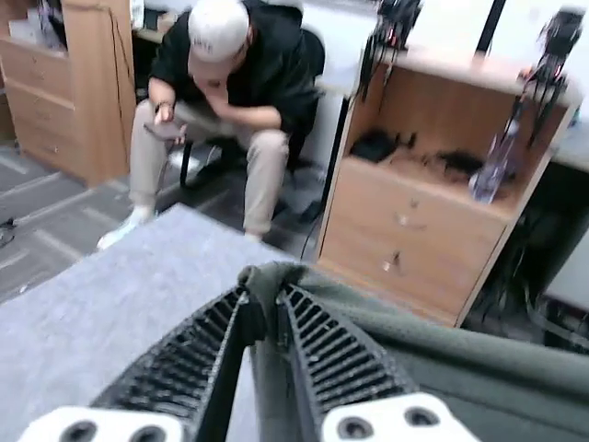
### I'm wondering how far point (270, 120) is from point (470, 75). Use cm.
56.1 cm.

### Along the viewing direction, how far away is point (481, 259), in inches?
46.9 in.

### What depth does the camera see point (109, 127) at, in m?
1.767 m.

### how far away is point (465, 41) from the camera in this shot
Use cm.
154.7 cm.

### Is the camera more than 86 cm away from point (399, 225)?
Yes.

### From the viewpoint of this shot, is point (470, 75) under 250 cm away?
Yes.

